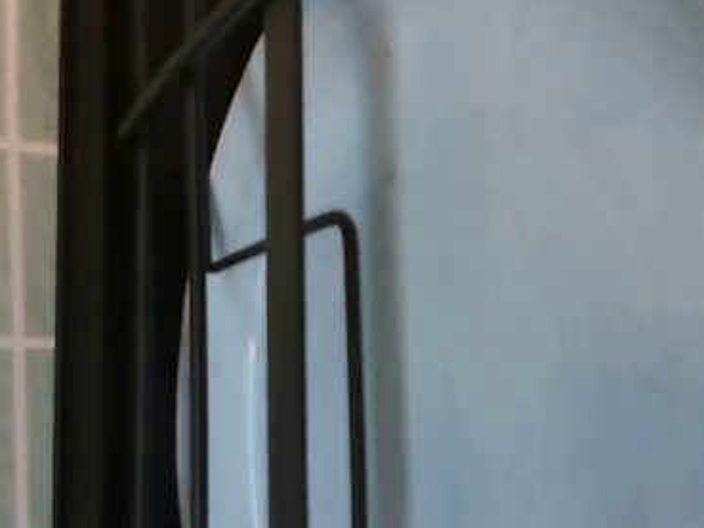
From this vantage point, how far off is the plate at [546, 254]? [millimetres] Format: JSON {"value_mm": 180}
How far away from the viewer does point [168, 14] sit? [millimetres] Format: JSON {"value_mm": 278}
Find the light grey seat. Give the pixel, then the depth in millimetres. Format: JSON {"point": null, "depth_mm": null}
What's the spatial distance between point [466, 294] and point [437, 239]? [millimetres] Format: JSON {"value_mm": 13}
